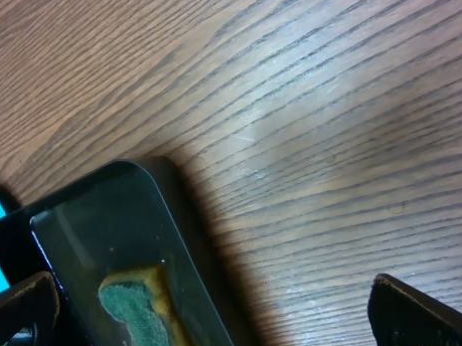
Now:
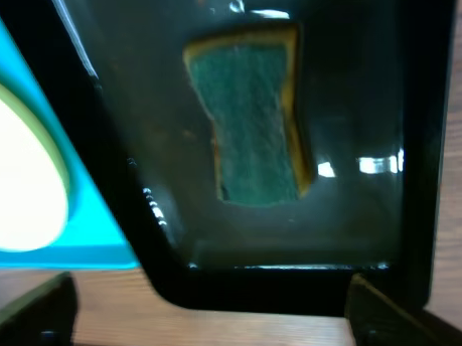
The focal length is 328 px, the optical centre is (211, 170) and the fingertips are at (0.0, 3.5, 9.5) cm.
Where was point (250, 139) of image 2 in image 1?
[139, 339]
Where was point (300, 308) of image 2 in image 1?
out of view
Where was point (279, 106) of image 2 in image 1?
[155, 314]
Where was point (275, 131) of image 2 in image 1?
[157, 330]
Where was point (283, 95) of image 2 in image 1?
[155, 307]
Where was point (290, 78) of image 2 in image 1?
[159, 296]
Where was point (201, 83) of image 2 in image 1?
[107, 304]
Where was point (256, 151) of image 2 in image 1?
out of view
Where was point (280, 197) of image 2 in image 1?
out of view
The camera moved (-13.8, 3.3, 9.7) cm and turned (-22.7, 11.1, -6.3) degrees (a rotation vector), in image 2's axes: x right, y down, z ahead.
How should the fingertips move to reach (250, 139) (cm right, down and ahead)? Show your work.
In image 1: (139, 339)
Lens distortion: small
With the camera's turn undone = (139, 339) rotated by (22.7, -11.1, 6.3) degrees = (69, 190)
Disparity in x = 69 - 250 = -181 px
Pixels from centre = 69 - 211 = -142 px
Depth = (focal length * move right - pixels from centre * move ahead) / disparity = (328 * (-13.8) - (-142) * 9.7) / (-181) = (-4526.4 - (-1377.4)) / (-181) = -3149 / (-181) = 17.4 cm
Right of the camera = (x - centre x) * depth / focal length = (250 - 211) * 17.4 / 328 = 2.1 cm
Down from the camera = (y - centre y) * depth / focal length = (139 - 170) * 17.4 / 328 = -1.6 cm
From the fingertips = (right, down, depth) - fingertips = (2.1, -1.6, 17.4) - (0.0, 3.5, 9.5) = (2.1, -5.1, 7.9) cm
Between the fingers? no
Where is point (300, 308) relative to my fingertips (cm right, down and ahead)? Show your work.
In image 1: out of view, so can't triangulate
Depth by eye: about 24.5 cm
Right of the camera = (x - centre x) * depth / focal length = (300 - 211) * 24.5 / 328 = 6.6 cm
Down from the camera = (y - centre y) * depth / focal length = (308 - 170) * 24.5 / 328 = 10.3 cm
From the fingertips = (right, down, depth) - fingertips = (6.6, 10.3, 24.5) - (0.0, 3.5, 9.5) = (6.6, 6.8, 15.0) cm
Between the fingers? no
